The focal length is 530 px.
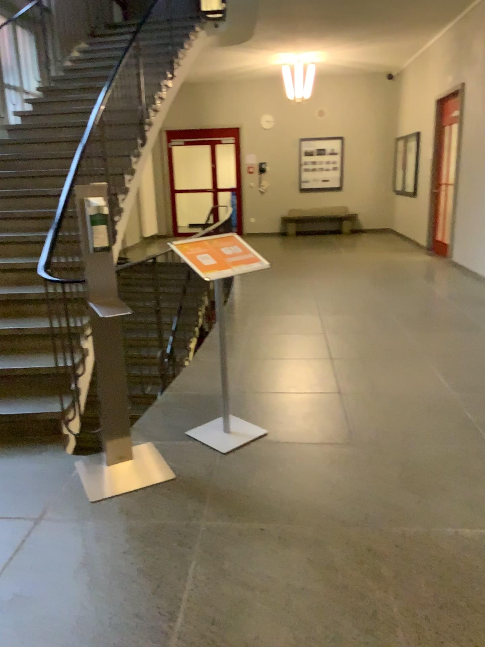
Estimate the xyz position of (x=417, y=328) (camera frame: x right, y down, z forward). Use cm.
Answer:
(154, 11, 466)

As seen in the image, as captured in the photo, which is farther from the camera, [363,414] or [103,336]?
[363,414]

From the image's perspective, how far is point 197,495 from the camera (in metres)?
2.36

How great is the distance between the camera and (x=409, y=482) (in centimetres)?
241

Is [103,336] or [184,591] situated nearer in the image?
[184,591]

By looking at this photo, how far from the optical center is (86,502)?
7.61 ft

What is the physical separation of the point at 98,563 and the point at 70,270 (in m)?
1.47

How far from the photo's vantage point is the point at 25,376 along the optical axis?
3230mm

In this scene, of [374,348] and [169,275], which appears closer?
[169,275]

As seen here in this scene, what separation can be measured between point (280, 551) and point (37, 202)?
3694 millimetres

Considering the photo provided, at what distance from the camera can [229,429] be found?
297 cm

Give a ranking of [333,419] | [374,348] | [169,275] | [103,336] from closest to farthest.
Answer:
[103,336]
[333,419]
[169,275]
[374,348]

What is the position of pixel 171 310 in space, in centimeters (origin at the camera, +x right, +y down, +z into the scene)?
(-49, -4, 370)

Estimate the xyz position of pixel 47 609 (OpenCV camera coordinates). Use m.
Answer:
(-0.64, 0.96, 1.75)

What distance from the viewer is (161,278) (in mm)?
3557

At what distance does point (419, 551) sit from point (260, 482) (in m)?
0.76

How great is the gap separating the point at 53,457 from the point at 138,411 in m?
0.54

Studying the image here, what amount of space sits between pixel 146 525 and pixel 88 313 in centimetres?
103

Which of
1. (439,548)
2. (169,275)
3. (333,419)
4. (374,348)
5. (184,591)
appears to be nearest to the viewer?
(184,591)

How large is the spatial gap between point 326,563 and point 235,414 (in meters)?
1.33

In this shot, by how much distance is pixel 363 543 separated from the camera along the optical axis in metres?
2.02

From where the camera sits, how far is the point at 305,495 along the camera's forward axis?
92.1 inches

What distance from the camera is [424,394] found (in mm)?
3359
